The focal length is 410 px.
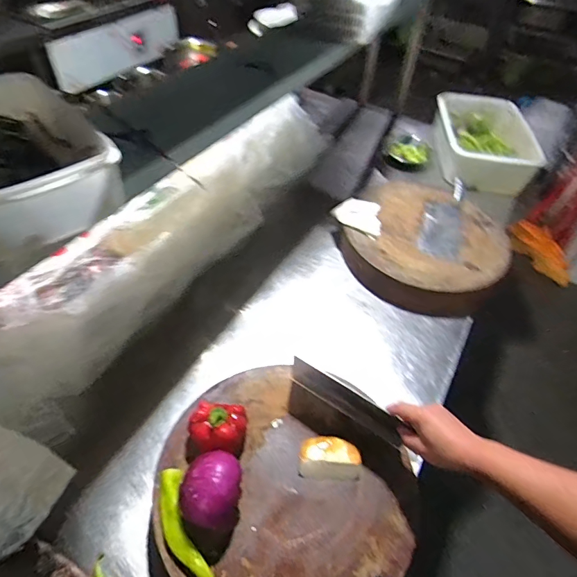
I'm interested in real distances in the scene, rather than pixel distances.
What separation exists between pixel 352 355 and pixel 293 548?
0.423 m

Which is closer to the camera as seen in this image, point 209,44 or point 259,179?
point 259,179

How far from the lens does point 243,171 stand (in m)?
1.194

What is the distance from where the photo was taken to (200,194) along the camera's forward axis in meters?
1.118

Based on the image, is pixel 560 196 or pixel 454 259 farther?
pixel 560 196

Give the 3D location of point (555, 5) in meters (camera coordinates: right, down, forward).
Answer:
(1.347, -1.427, 2.045)

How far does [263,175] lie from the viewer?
1.304 m

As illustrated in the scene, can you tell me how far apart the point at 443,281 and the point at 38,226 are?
0.839 meters

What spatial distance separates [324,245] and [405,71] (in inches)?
36.21

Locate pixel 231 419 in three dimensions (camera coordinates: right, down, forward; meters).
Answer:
(-0.089, 0.207, 0.641)

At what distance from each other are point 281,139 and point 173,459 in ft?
3.434

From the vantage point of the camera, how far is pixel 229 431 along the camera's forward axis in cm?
63.2

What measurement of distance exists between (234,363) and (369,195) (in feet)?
2.064

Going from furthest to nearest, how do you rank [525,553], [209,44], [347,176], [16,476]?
[209,44], [347,176], [525,553], [16,476]

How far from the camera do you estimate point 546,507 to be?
0.451 metres

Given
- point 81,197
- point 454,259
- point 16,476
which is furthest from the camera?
point 454,259

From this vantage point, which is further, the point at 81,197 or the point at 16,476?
the point at 16,476

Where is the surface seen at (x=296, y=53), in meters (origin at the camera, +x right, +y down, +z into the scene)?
(0.021, -0.631, 1.090)

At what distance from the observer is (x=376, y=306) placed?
3.270 feet

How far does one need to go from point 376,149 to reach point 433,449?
44.10 inches

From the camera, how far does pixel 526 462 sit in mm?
492

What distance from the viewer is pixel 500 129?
139.4 centimetres

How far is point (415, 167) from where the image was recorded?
1.405 meters
